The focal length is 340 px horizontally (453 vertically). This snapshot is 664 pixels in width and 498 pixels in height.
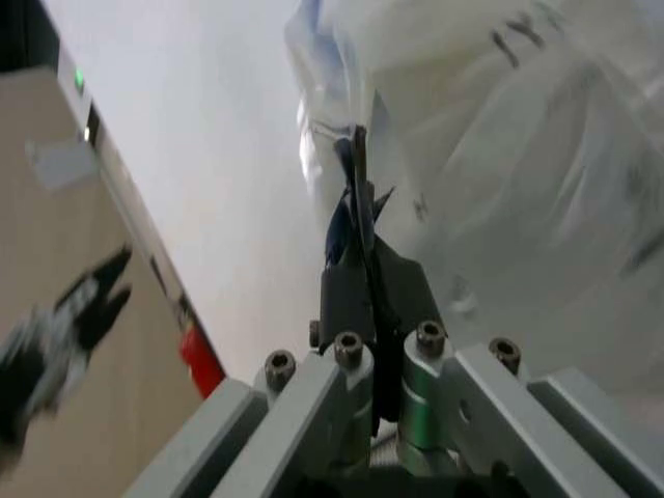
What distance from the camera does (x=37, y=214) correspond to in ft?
6.814

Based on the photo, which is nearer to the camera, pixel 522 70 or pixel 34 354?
pixel 34 354

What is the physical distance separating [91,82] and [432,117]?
920 millimetres

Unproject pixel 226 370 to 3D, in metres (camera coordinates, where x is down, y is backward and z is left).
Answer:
(0.249, -0.944, 0.288)

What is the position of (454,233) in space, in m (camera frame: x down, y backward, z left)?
(-0.015, -0.375, -0.140)

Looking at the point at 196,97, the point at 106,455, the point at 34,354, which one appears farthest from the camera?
the point at 106,455

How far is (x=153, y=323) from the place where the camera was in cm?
233.0

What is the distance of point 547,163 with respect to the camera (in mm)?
313

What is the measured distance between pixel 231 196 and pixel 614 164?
0.596 meters

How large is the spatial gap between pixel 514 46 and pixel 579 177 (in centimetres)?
10.8

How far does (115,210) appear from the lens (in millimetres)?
2390

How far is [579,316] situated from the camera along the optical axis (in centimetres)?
34.7

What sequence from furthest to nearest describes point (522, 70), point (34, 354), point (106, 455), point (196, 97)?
point (106, 455)
point (196, 97)
point (522, 70)
point (34, 354)

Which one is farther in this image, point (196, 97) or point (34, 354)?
point (196, 97)

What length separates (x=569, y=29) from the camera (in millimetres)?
268

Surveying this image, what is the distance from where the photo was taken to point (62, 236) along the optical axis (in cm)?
213.2

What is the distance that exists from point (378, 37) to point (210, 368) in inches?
33.38

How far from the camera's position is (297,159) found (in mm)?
550

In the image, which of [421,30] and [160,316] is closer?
[421,30]

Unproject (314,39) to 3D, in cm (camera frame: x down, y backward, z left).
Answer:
(-21.1, -44.5, 1.9)

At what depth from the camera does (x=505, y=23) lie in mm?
306

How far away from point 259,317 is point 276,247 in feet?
0.561

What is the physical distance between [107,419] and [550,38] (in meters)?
2.470
